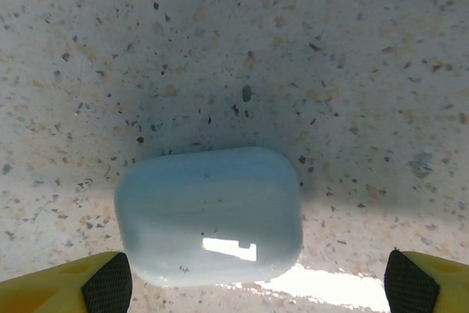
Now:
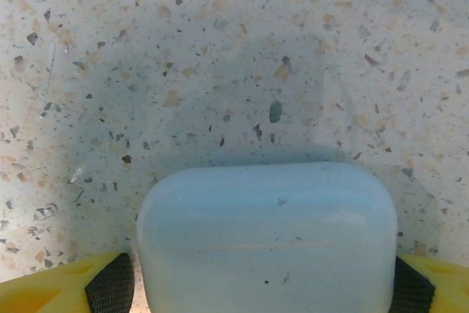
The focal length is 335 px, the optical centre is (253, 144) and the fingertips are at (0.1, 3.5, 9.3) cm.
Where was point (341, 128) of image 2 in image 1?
[298, 101]
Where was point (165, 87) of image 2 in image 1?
[164, 83]
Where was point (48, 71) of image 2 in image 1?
[78, 79]
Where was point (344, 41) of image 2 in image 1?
[293, 35]
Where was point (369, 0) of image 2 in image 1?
[308, 2]
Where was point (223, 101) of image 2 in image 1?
[207, 89]
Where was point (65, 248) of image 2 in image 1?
[100, 212]
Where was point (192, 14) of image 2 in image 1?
[178, 27]
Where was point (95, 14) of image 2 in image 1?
[109, 34]
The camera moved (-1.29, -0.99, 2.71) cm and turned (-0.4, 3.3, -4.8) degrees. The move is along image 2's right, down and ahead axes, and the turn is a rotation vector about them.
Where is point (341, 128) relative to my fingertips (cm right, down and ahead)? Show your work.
Same point in image 1: (298, 101)
Lens distortion: small
Without the rotation = (298, 101) rotated by (0.4, -3.3, 4.8) degrees = (282, 102)
Shift in x = 282 - 341 = -59 px
Pixels from centre = 282 - 253 = 29 px
Depth = (focal length × move right - pixels from centre × move ahead) / shift = (335 × (-1.29) - 29 × 2.71) / (-59) = (-432.15 - 78.59) / (-59) = -510.74 / (-59) = 8.7 cm
Right of the camera = (x - centre x) × depth / focal length = (341 - 253) × 8.7 / 335 = 2.3 cm
Down from the camera = (y - centre y) × depth / focal length = (128 - 144) × 8.7 / 335 = -0.4 cm
Offset = (right, down, depth) - fingertips = (2.3, -0.4, 8.7) - (0.1, 3.5, 9.3) = (2.2, -3.9, -0.6) cm
If I closed now, would that point be between the fingertips? no
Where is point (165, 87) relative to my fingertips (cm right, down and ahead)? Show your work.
Same point in image 1: (164, 83)
Lens distortion: small, but the point shifts too little to triangulate reliably
Depth ≈ 8.5 cm
Right of the camera = (x - centre x) × depth / focal length = (165 - 253) × 8.5 / 335 = -2.2 cm
Down from the camera = (y - centre y) × depth / focal length = (87 - 144) × 8.5 / 335 = -1.4 cm
Offset = (right, down, depth) - fingertips = (-2.2, -1.4, 8.5) - (0.1, 3.5, 9.3) = (-2.3, -4.9, -0.8) cm
If I closed now, would that point be between the fingertips? no
